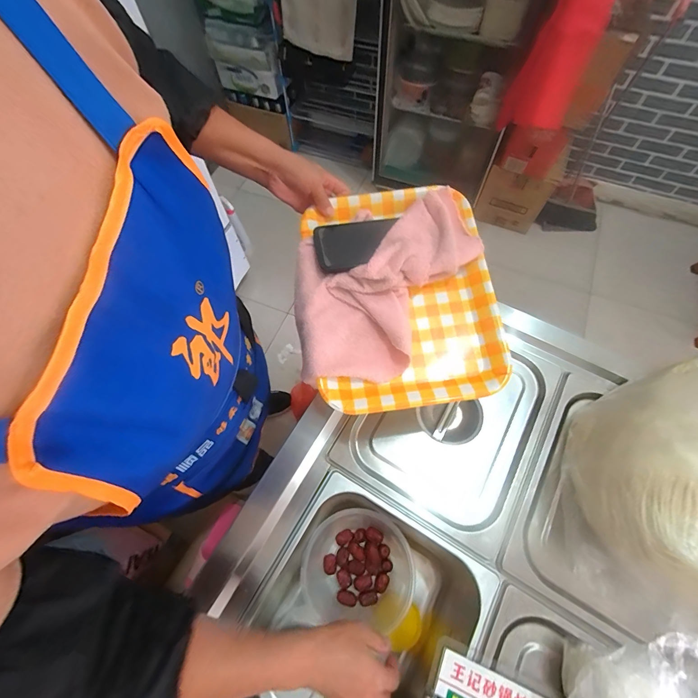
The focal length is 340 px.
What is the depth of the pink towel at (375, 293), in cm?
47.2
